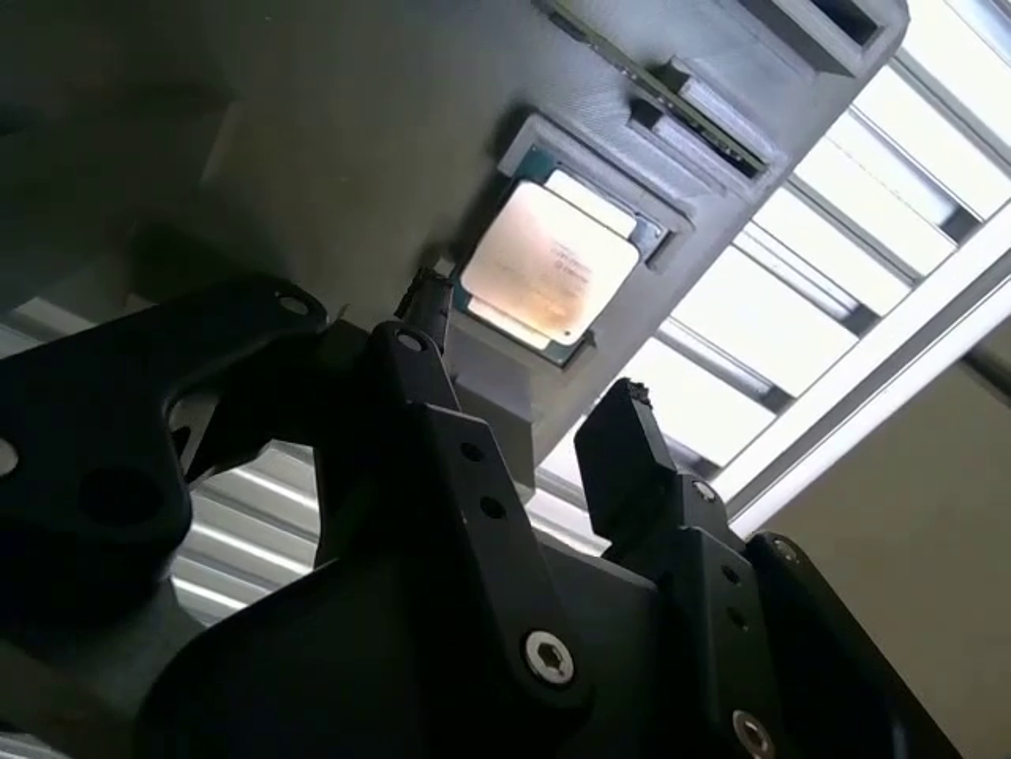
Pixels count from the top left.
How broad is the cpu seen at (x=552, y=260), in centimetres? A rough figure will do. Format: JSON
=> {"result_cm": 4}
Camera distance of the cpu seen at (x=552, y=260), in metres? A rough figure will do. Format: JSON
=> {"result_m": 0.18}
